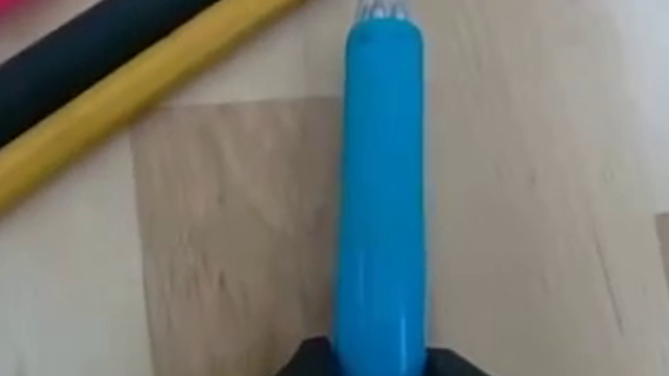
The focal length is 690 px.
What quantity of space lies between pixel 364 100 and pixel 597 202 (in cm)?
3.4

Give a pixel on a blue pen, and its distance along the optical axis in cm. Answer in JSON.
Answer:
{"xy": [381, 198], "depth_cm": 8.4}

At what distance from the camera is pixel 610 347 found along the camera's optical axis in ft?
0.290

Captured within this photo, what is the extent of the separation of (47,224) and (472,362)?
56mm

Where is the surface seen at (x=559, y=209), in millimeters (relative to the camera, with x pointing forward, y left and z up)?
(91, -29, -3)

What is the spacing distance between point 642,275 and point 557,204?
0.57 inches

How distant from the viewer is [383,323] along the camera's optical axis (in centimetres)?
8.0

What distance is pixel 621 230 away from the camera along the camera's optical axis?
9.1cm

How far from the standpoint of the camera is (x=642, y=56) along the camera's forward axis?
0.097m

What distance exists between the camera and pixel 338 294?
8.3 centimetres

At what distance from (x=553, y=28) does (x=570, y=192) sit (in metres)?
0.023

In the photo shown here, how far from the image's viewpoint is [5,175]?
81 millimetres

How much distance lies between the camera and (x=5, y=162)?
8.1cm

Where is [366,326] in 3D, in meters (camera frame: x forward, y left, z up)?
(0.080, -0.004, -0.016)

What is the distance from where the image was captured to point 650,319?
90 mm
